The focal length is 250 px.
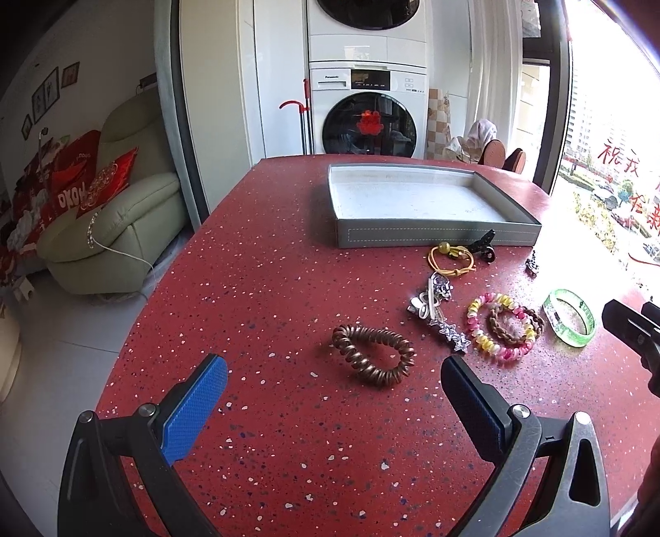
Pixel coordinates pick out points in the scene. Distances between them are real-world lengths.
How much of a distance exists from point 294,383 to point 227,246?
0.204 metres

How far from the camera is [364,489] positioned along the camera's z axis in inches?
4.30

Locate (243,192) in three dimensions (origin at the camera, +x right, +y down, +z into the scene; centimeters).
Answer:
(-16.3, -16.4, 42.7)

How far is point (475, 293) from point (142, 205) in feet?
3.459

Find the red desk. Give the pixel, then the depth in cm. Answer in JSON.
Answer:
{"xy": [264, 264], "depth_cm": 26.5}

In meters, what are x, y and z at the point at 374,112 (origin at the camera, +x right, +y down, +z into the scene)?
(0.206, -0.845, 1.050)

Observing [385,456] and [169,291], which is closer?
[385,456]

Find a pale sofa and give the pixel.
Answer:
[111,231]

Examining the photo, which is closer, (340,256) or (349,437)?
(349,437)

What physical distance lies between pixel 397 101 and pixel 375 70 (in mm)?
201

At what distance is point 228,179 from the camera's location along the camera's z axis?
100.7 cm

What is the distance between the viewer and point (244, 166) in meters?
0.972

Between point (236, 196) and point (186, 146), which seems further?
point (186, 146)

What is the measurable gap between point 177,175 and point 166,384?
117.0 centimetres

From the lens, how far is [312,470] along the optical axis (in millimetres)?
120

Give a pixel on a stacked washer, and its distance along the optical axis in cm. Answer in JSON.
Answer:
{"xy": [368, 120], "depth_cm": 107.7}

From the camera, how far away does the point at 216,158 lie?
3.068 feet

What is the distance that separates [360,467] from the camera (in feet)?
0.394

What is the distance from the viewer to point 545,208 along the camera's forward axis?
393 mm

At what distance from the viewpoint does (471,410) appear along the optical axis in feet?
0.247
